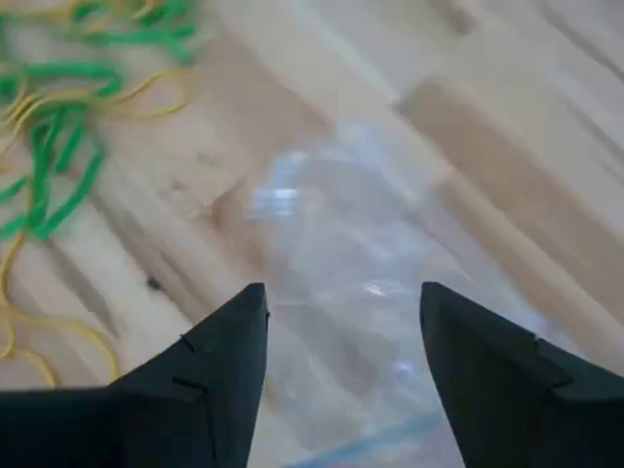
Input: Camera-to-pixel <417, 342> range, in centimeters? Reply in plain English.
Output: Approximately 22.2 cm.
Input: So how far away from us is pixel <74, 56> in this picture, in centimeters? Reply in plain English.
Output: Approximately 25.3 cm.
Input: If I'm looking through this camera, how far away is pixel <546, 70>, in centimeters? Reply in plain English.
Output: I'd estimate 26.4 cm.
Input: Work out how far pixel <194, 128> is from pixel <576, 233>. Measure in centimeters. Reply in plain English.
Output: approx 22.8 cm
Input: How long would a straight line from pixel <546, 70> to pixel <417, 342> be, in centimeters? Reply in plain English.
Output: They're about 19.0 cm apart.
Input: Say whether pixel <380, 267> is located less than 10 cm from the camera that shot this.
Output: no
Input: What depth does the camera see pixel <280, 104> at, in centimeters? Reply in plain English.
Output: The camera is 25.1 cm from pixel <280, 104>.
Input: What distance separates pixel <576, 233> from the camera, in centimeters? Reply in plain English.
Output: It's about 23.9 cm away.
